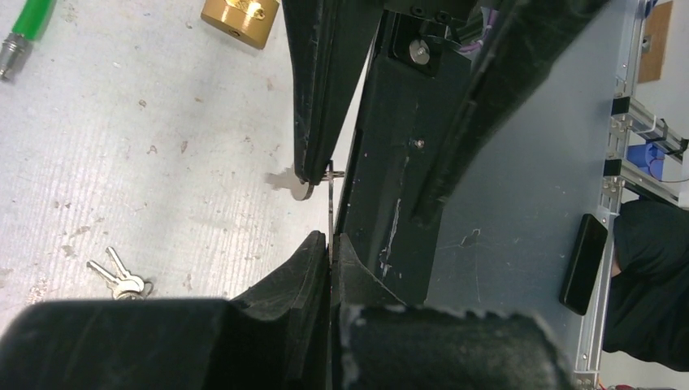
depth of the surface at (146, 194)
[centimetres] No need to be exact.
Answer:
The camera sees the surface at (146, 194) at a depth of 28 cm.
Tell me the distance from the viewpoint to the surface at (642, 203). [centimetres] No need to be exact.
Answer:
The surface at (642, 203) is at a depth of 70 cm.
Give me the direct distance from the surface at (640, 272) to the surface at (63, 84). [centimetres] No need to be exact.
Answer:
The real-world distance between the surface at (640, 272) and the surface at (63, 84) is approximately 96 cm.
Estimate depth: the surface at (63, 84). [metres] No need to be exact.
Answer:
From where the picture was taken, the surface at (63, 84) is about 0.25 m away.
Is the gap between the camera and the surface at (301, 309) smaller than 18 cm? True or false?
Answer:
True.
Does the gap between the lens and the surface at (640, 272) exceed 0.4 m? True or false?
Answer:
True.
